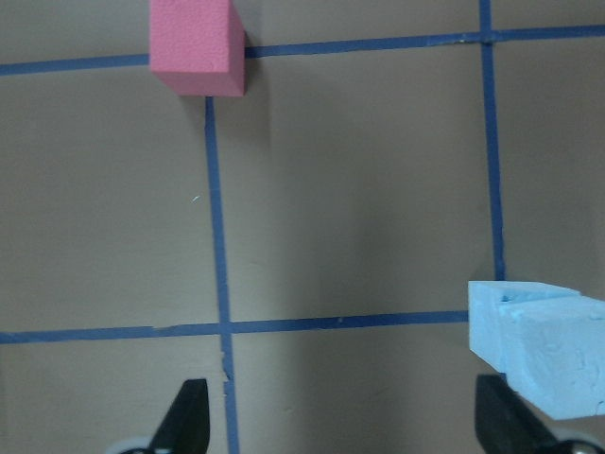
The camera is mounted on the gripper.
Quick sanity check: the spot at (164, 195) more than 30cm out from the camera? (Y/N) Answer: Y
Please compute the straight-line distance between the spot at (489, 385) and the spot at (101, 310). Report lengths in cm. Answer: 34.2cm
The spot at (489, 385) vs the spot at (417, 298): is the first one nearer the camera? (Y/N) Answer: Y
